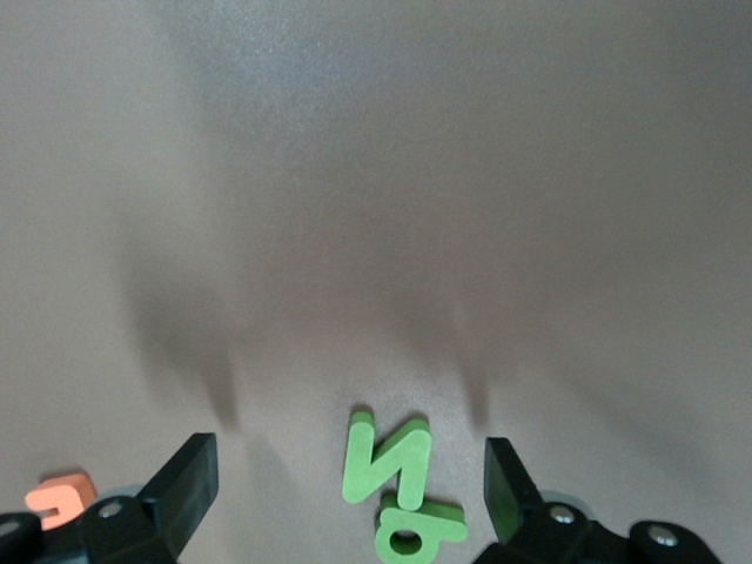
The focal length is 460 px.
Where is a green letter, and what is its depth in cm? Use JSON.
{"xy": [403, 452], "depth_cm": 16.1}
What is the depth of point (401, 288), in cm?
16.0
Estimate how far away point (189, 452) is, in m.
0.134
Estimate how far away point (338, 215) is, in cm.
15.7
